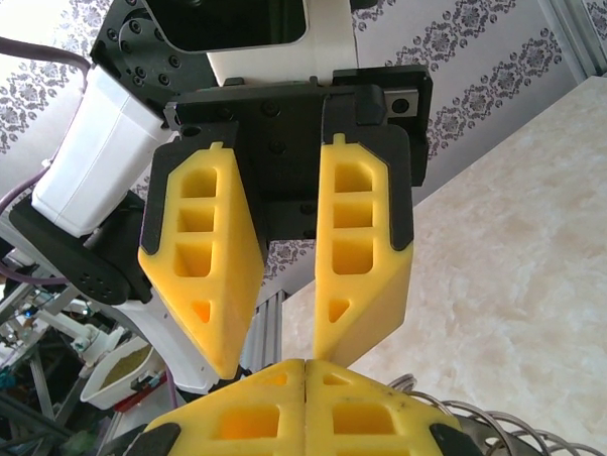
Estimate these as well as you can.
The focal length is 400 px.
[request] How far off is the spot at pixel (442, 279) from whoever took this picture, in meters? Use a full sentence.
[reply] The estimated depth of the spot at pixel (442, 279) from the camera is 0.568 m.
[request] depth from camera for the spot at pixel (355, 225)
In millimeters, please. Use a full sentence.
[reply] From the viewpoint of this photo, the spot at pixel (355, 225) is 115 mm away.
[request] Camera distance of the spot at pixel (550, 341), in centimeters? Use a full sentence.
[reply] Seen from the camera, the spot at pixel (550, 341) lies at a depth of 39.9 cm.
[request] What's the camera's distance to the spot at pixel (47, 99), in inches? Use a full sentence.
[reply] Along the camera's viewing axis, the spot at pixel (47, 99) is 27.3 in out.
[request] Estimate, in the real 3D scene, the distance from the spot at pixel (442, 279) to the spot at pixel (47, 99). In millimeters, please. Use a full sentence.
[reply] The distance separating the spot at pixel (442, 279) and the spot at pixel (47, 99) is roughly 726 mm.
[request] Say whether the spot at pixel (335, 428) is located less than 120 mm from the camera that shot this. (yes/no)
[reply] yes
